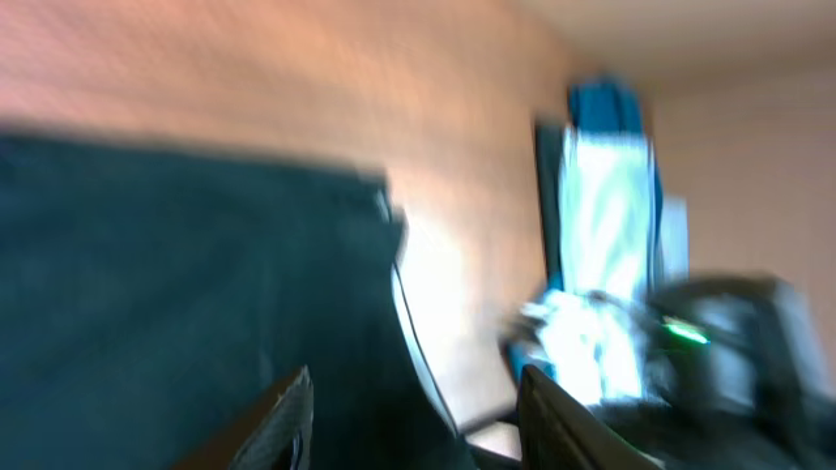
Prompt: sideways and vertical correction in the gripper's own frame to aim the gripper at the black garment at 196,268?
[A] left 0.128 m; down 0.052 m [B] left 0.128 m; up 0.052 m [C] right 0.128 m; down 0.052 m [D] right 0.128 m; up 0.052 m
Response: [A]

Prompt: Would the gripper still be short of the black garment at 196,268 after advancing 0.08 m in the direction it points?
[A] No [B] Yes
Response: [B]

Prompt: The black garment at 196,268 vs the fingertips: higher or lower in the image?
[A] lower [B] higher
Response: [B]

